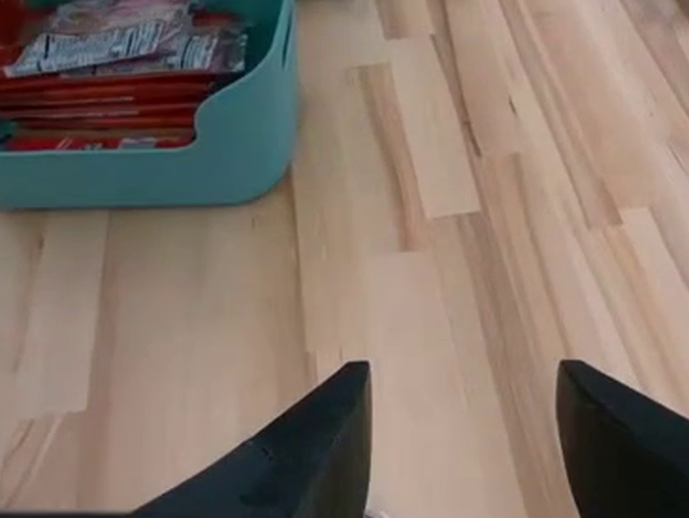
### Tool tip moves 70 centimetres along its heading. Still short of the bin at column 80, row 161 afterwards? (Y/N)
N

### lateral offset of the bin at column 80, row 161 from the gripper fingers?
225 millimetres to the left

